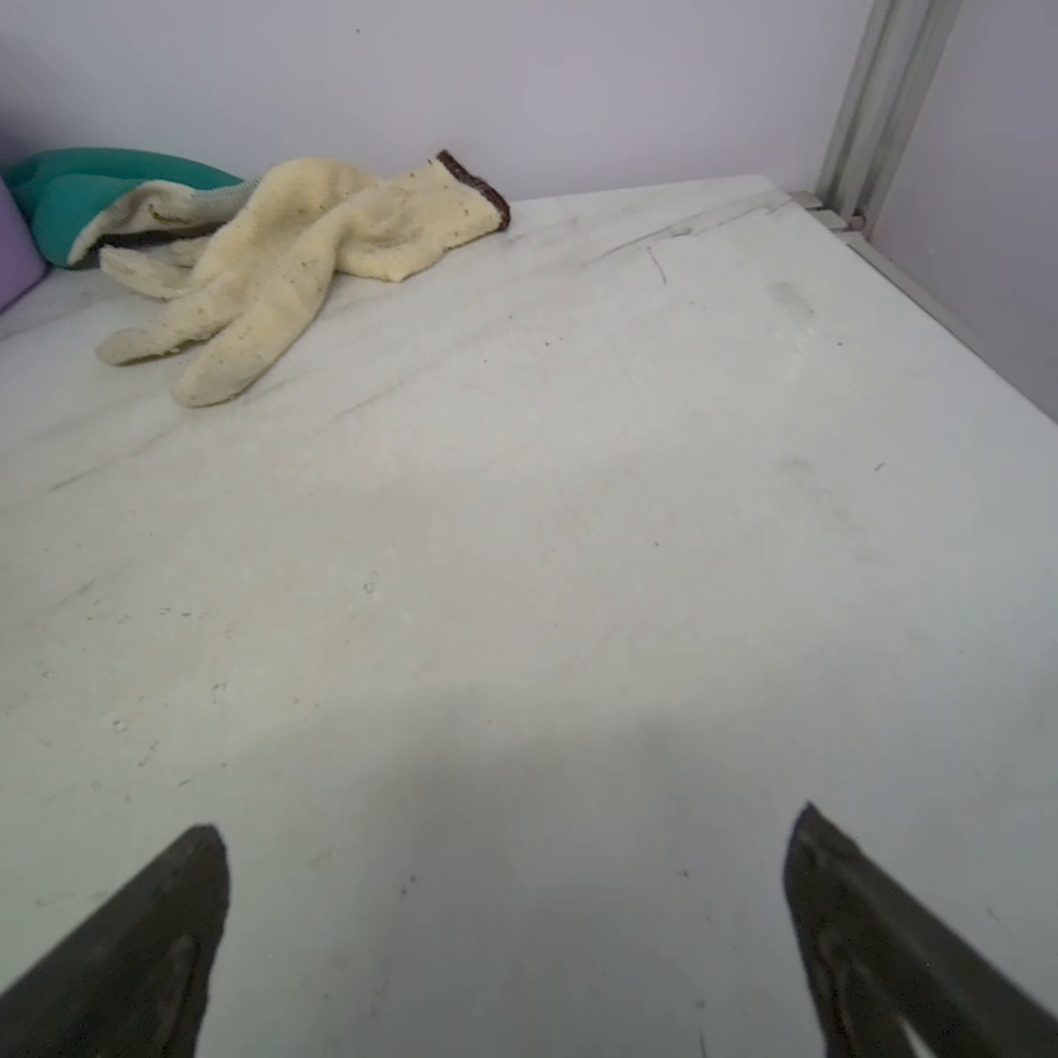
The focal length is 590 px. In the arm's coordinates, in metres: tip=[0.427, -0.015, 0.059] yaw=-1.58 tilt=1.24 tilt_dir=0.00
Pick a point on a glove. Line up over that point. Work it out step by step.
Glove: pixel (268, 266)
Spot straight below the gripper: (505, 930)
Offset right in the picture ≈ -0.127 m
Offset up in the picture ≈ 0.284 m
Picture right, in the arm's axes = (cos(yaw), sin(yaw)) = (cos(-1.58), sin(-1.58)) = (-0.009, -1.000)
Picture up, in the arm's axes = (-sin(yaw), cos(yaw)) = (1.000, -0.009)
Move = offset right × picture right + offset up × picture up = -0.127 × (-0.009, -1.000) + 0.284 × (1.000, -0.009) = (0.285, 0.124) m
Target = tip + move = (0.427, -0.015) + (0.285, 0.124) = (0.712, 0.109) m
Distance to move = √(0.285² + 0.124²) = 0.311 m
Already lined up (within 0.02 m)? 0.311 ≥ 0.02, so no
